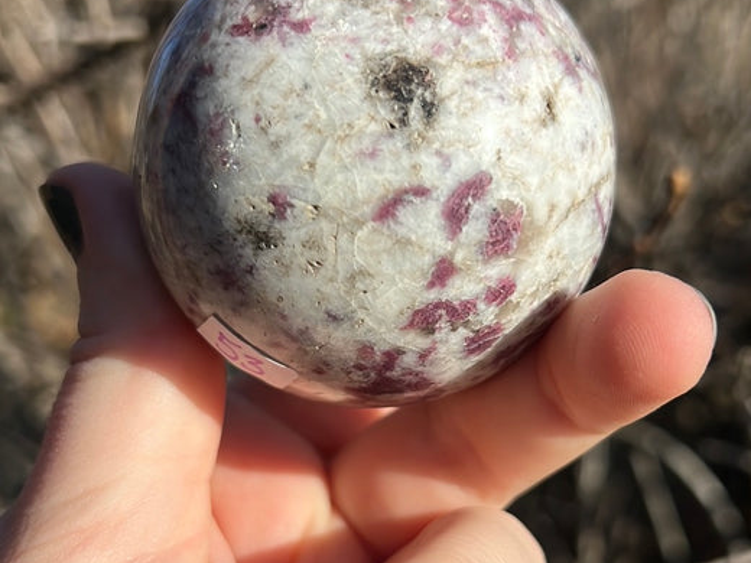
**Question:** If I'm looking through this camera, how far away is the pink tourmaline sphere? No need to be exact.
**Answer:** Maybe 0.18 m.

